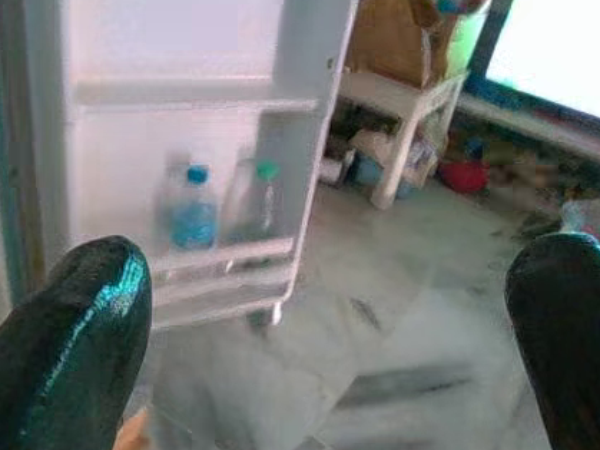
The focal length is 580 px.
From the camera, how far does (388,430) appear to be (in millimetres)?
1117

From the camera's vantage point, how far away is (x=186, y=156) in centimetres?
82.6

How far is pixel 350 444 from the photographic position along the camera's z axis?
106.9cm

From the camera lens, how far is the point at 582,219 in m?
1.67

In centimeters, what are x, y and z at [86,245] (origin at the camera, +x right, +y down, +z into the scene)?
(-3.6, 0.4, 9.7)

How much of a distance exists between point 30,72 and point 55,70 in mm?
55

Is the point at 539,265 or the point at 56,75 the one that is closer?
the point at 539,265

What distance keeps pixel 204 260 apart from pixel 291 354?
1.565ft

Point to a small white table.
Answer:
(405, 101)

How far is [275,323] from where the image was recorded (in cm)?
132.0

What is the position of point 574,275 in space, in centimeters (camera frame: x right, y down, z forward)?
(4.1, 0.8, 8.7)

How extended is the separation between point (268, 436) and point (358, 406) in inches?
8.09

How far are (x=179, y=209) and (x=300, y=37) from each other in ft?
0.96

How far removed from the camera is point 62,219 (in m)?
0.70

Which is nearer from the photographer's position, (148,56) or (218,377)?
(148,56)

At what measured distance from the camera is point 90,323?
0.247 feet

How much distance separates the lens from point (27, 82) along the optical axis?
0.65 m

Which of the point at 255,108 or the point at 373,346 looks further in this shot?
the point at 373,346
